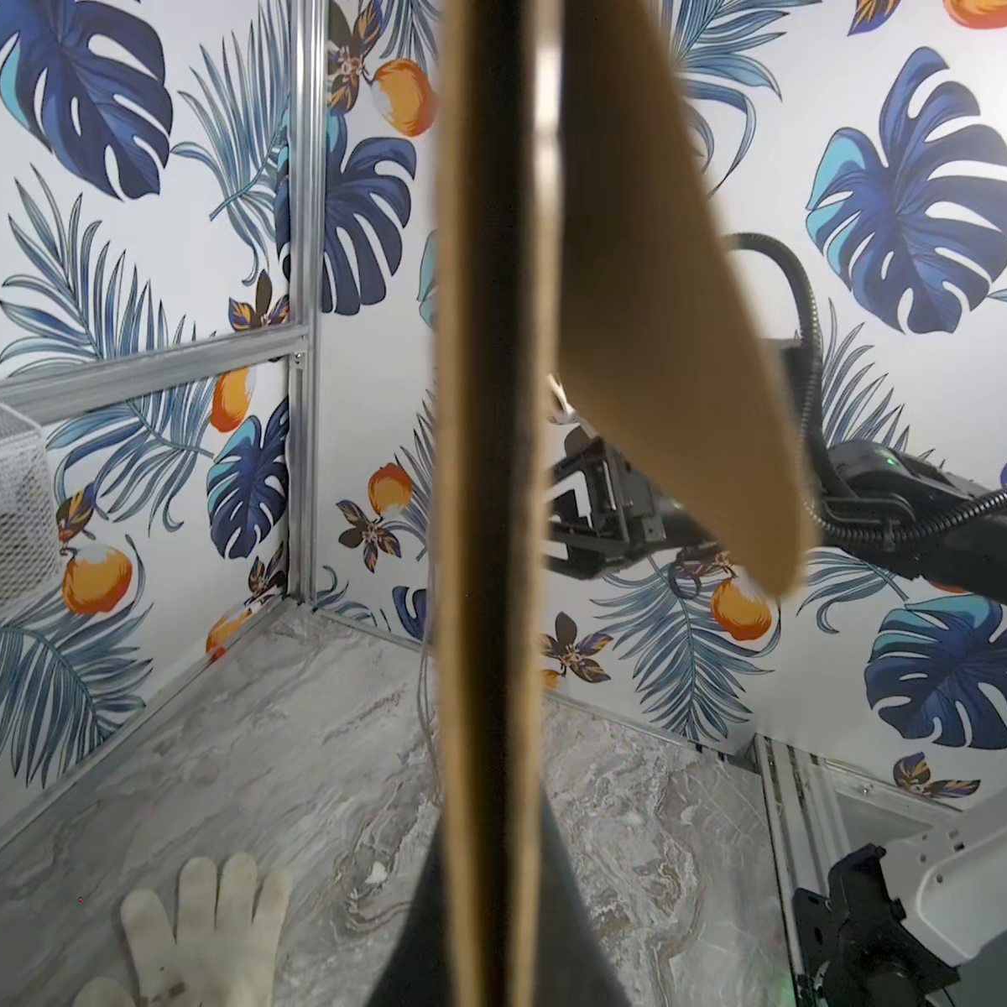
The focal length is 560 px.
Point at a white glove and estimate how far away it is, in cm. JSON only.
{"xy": [213, 967], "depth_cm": 46.2}
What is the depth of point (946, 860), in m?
0.419
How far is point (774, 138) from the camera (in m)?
0.581
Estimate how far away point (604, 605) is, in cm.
80.5
